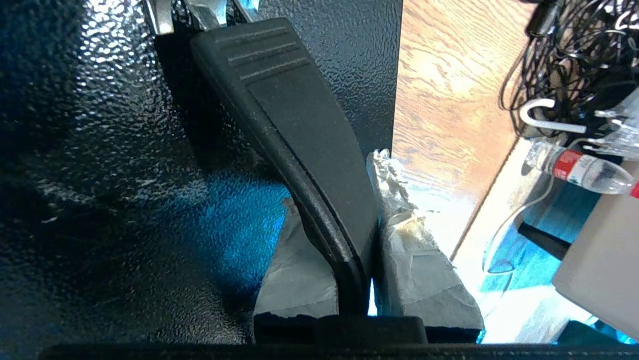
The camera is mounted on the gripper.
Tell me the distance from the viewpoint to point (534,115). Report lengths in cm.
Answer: 69.1
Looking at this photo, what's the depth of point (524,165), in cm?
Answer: 76.5
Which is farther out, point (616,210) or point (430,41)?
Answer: point (616,210)
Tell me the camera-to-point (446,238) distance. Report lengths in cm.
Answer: 71.5
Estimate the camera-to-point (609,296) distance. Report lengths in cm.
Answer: 67.9
